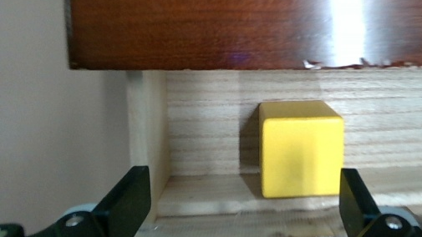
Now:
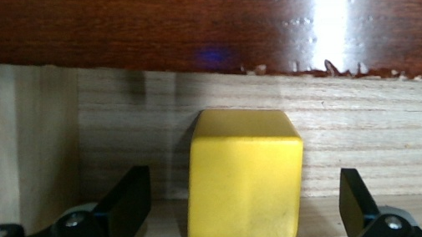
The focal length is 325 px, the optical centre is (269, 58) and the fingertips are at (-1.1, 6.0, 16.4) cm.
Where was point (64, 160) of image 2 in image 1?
[163, 143]
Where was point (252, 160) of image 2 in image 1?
[306, 136]
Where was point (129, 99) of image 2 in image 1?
[205, 97]
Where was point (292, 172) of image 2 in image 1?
[336, 144]
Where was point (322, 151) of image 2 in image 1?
[356, 132]
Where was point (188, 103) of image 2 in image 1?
[249, 98]
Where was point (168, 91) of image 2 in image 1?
[234, 89]
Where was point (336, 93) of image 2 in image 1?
[364, 85]
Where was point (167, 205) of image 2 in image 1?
[238, 177]
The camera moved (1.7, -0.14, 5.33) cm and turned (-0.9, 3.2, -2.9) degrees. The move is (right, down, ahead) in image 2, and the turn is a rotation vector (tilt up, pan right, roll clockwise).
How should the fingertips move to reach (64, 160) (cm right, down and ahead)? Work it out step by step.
Match in image 1: (163, 143)
Lens distortion: small
Without the rotation = (163, 143) rotated by (0.9, -3.2, 2.9) degrees = (139, 133)
Shift in x = 139 - 64 = 75 px
Pixels from centre = 139 - 269 = -130 px
Depth = (focal length · move right - pixels from centre · move ahead) / shift = (325 · 1.7 - (-130) · 5.33) / 75 = (552.5 - (-692.9)) / 75 = 1245.4 / 75 = 16.6 cm
Right of the camera ≈ -10.6 cm
Down from the camera ≈ 5.3 cm
Offset = (right, down, depth) - fingertips = (-10.6, 5.3, 16.6) - (-1.1, 6.0, 16.4) = (-9.5, -0.7, 0.2) cm
Between the fingers? no
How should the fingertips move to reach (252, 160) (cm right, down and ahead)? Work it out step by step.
Match in image 1: (306, 136)
Lens distortion: small
Without the rotation = (306, 136) rotated by (0.9, -3.2, 2.9) degrees = (284, 132)
Shift in x = 284 - 252 = 32 px
Pixels from centre = 284 - 269 = 15 px
Depth = (focal length · move right - pixels from centre · move ahead) / shift = (325 · 1.7 - 15 · 5.33) / 32 = (552.5 - 79.95) / 32 = 472.55 / 32 = 14.8 cm
Right of the camera = (x - centre x) · depth / focal length = (252 - 269) · 14.8 / 325 = -0.8 cm
Down from the camera = (y - centre y) · depth / focal length = (160 - 58) · 14.8 / 325 = 4.6 cm
Offset = (right, down, depth) - fingertips = (-0.8, 4.6, 14.8) - (-1.1, 6.0, 16.4) = (0.3, -1.4, -1.6) cm
Between the fingers? maybe
